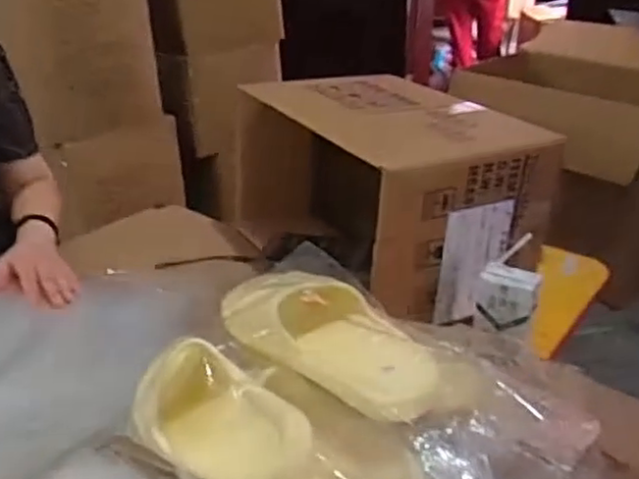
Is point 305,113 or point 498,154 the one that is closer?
point 498,154

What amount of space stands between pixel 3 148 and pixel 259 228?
41.9 cm

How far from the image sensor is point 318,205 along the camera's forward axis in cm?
104.8

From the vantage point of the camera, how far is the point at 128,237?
1126mm

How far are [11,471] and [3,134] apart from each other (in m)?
0.589

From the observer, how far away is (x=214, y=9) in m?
1.933

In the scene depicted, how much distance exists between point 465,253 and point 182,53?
137.3 cm

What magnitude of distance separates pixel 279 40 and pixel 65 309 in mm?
1356

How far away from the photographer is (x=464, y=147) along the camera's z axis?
0.765 m

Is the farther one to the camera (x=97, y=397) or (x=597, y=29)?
(x=597, y=29)

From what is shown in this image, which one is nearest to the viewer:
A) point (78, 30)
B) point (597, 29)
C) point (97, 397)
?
point (97, 397)

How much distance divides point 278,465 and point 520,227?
1.555 ft

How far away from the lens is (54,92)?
1.903 m

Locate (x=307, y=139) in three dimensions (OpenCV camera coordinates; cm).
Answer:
(-1.8, -15.2, 104.4)

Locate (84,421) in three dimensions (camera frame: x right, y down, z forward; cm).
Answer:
(-24.4, 19.0, 72.1)

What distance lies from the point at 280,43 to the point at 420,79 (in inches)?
33.87

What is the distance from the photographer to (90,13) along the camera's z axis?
72.88 inches

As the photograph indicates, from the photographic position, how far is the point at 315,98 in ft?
3.049

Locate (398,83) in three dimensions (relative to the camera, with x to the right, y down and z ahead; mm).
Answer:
(116, -230, 1012)

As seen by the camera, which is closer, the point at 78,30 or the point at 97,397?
the point at 97,397

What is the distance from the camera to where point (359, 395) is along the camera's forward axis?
22.39 inches

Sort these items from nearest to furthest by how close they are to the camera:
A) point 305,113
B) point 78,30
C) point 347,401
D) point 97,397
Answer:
point 347,401 → point 97,397 → point 305,113 → point 78,30

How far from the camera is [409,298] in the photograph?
794mm
